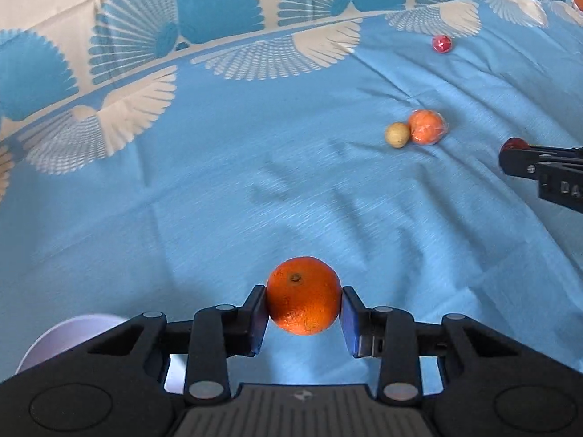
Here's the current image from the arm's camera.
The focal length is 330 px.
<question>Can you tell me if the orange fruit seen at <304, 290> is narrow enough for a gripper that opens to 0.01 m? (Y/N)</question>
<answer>N</answer>
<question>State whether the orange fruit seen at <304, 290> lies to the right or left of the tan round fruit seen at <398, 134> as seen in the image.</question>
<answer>left</answer>
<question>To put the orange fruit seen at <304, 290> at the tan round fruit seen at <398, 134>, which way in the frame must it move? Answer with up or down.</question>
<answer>up</answer>
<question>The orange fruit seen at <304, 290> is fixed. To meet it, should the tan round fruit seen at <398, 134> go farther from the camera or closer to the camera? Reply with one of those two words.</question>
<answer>closer</answer>
